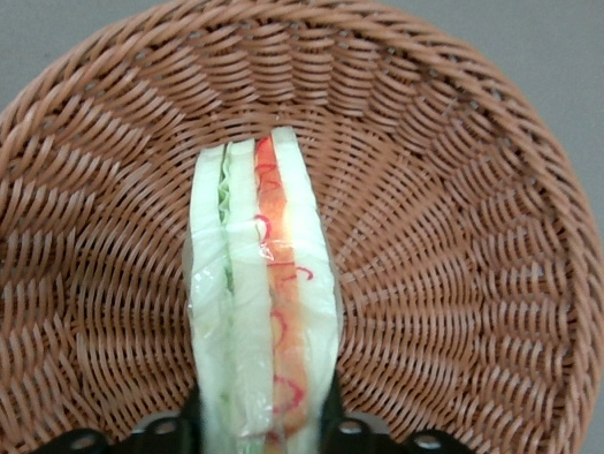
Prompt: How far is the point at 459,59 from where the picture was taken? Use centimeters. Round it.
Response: It's about 19 cm away.

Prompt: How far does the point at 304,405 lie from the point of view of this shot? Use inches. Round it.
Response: Estimated at 5 in.

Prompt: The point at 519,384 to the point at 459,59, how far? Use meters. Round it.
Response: ~0.16 m

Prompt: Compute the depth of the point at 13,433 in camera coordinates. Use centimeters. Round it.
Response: Estimated at 20 cm.

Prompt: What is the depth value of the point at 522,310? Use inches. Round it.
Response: 9 in from the camera.

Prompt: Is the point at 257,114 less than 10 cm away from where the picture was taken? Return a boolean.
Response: False

